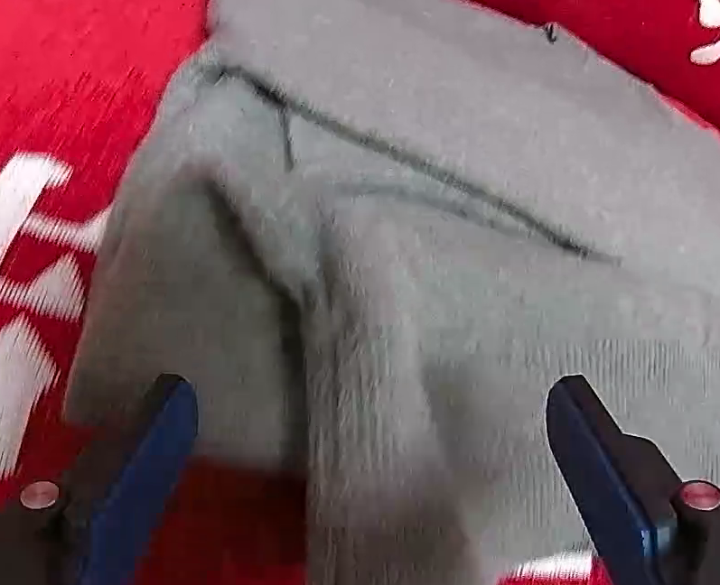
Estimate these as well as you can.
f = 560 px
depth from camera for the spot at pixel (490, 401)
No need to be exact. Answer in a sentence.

Seen from the camera, the spot at pixel (490, 401) lies at a depth of 167 mm.

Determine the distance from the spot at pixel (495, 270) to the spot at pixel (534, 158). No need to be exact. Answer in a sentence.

The estimated distance from the spot at pixel (534, 158) to the spot at pixel (495, 270) is 83 mm.

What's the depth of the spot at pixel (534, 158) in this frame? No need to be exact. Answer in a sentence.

Along the camera's viewing axis, the spot at pixel (534, 158) is 247 mm out.

